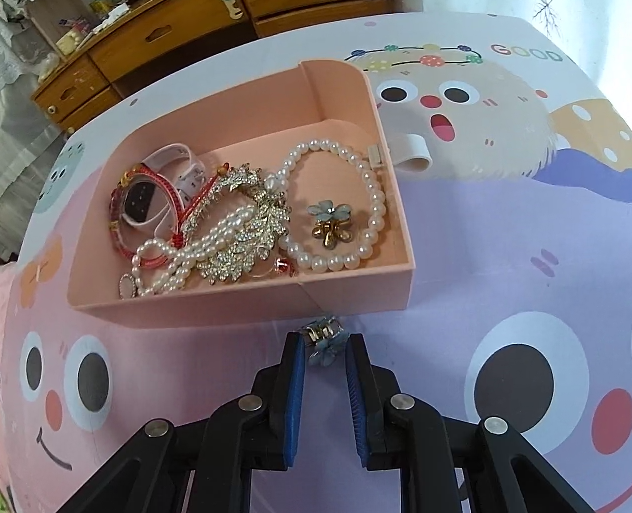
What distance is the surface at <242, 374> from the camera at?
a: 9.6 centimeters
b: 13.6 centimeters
b
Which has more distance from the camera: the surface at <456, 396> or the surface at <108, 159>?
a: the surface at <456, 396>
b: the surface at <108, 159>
b
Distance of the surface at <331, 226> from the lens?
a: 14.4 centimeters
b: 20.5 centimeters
a
